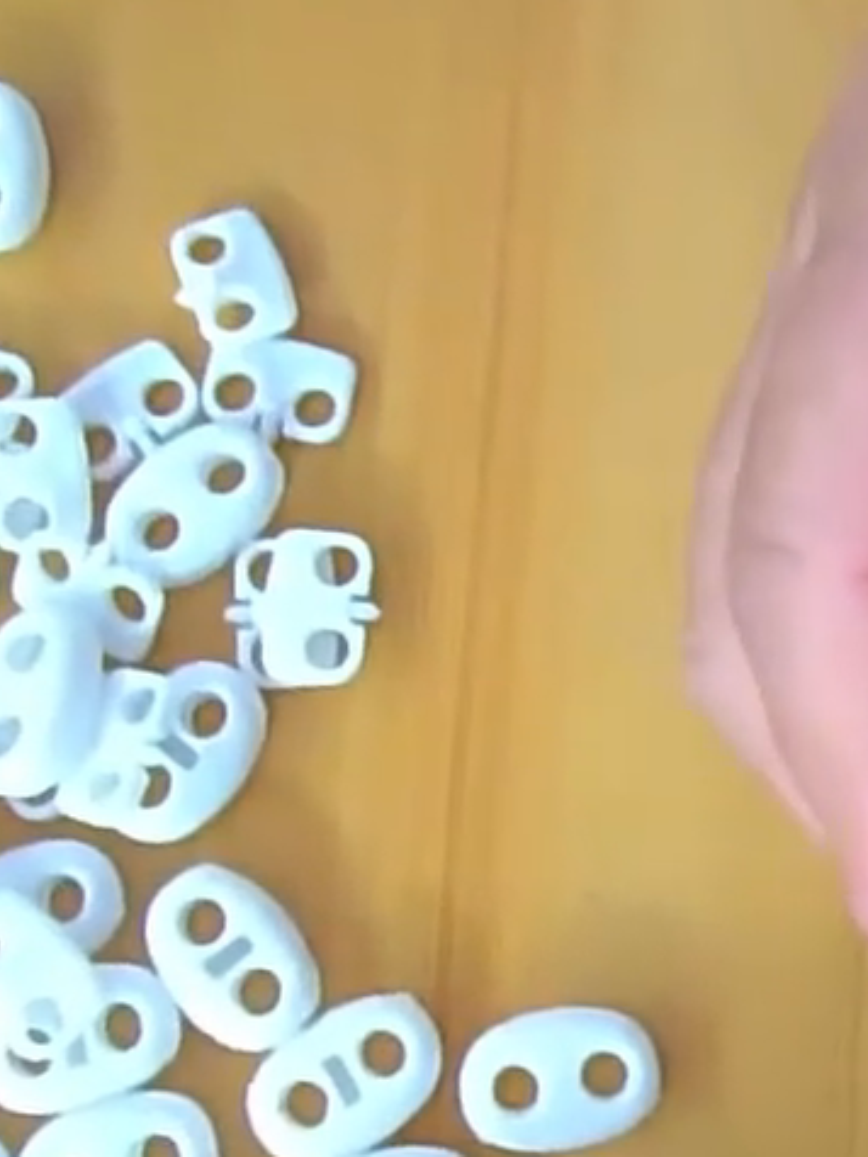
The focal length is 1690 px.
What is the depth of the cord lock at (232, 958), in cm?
19.2
